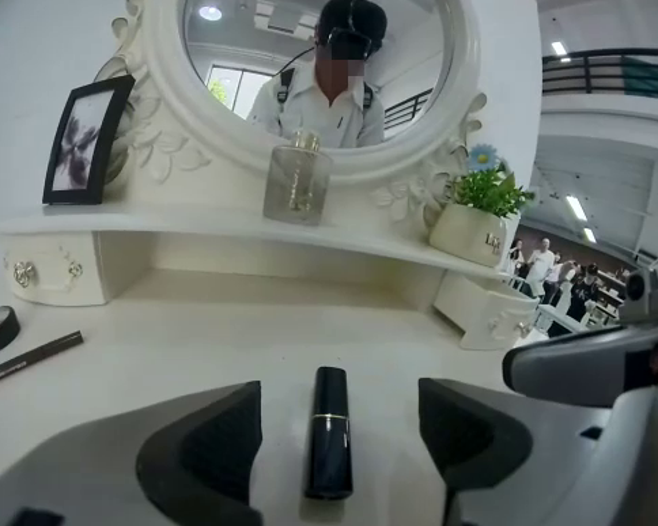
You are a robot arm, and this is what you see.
Depth to pixel column 498, row 261, please. Measure in millimetres. Digits only.
274
Find the lipstick. Give the pixel, then the depth in millimetres.
column 329, row 436, 84 mm
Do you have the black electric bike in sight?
No
